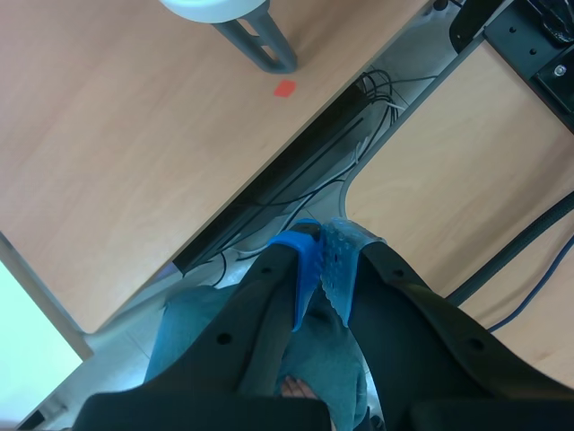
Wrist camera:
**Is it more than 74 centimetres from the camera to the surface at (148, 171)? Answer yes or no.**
no

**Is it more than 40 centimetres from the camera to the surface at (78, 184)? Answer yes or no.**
yes

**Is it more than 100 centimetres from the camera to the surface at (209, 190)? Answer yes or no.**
no

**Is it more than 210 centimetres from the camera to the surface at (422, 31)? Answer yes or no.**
no

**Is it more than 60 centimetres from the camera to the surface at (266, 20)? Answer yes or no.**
no

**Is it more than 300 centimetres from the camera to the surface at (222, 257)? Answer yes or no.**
no

